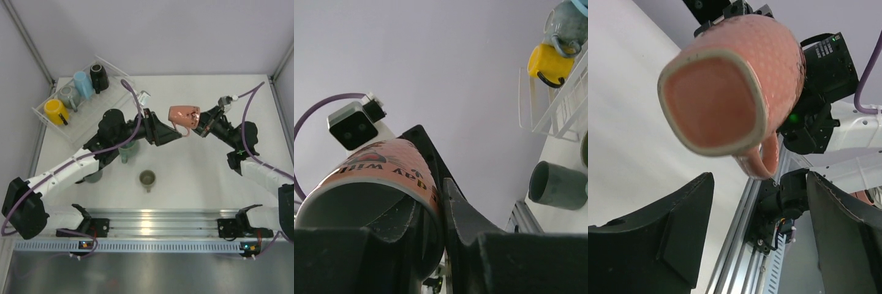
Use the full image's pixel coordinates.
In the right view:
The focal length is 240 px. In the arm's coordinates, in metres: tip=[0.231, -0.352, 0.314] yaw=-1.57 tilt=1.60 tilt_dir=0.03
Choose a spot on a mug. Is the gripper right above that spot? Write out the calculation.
Mug: pixel (735, 80)
Going straight down, the gripper lands at: (611, 272)
Error right in the picture ≈ -0.053 m, after correcting for the viewing angle (in raw pixels, the point is right of the landing spot)
Error up in the picture ≈ 0.001 m
Picture right, in the arm's axes = (cos(yaw), sin(yaw)) = (cos(-1.57), sin(-1.57)) = (0.001, -1.000)
Picture up, in the arm's axes = (-sin(yaw), cos(yaw)) = (1.000, 0.001)
Move = error right × picture right + error up × picture up = -0.053 × (0.001, -1.000) + 0.001 × (1.000, 0.001) = (0.001, 0.053) m
Goal = tip + move = (0.231, -0.352) + (0.001, 0.053) = (0.232, -0.299) m
Length of the move = √(0.001² + 0.053²) = 0.053 m
Lined up (within 0.02 m)? 0.053 ≥ 0.02, so no
